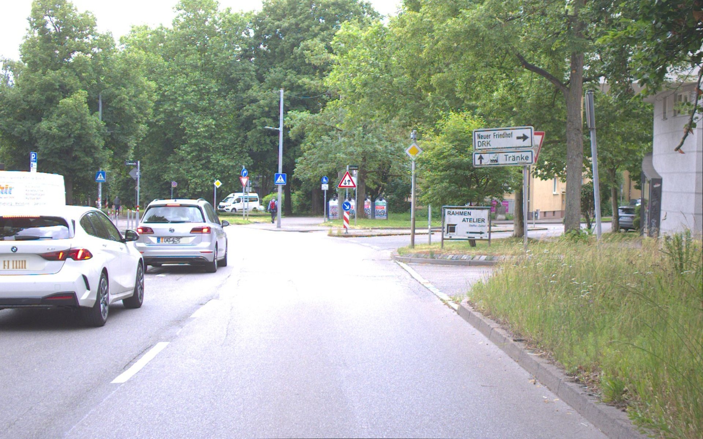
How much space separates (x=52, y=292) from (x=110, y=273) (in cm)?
99

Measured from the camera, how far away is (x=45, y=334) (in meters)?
14.7

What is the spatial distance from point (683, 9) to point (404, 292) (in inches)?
532

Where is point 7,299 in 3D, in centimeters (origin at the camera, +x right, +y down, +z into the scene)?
(-385, 94, 1411)

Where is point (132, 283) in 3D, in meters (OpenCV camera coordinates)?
(-2.83, 0.88, 16.39)

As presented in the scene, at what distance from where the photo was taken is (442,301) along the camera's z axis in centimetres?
1998

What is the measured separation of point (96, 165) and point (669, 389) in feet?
211

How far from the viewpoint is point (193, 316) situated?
16955 millimetres

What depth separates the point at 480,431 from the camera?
857 cm

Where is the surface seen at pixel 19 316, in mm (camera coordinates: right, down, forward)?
(-3896, 1197, 14853)

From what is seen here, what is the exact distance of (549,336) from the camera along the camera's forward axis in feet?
39.0

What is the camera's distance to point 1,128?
7078cm

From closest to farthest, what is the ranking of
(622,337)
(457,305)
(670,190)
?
(622,337), (457,305), (670,190)

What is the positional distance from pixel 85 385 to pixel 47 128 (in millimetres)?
61705

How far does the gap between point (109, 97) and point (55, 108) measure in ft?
10.6

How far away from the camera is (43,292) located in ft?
46.3

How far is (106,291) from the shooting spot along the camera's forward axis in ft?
48.5

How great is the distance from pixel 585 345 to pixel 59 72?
64040 millimetres

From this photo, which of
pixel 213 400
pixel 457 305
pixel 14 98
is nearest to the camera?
pixel 213 400

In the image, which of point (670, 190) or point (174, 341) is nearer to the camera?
point (174, 341)

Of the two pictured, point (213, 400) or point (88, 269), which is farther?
point (88, 269)

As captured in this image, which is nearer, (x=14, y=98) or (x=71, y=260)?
(x=71, y=260)

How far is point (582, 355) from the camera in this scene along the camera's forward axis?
10714 millimetres
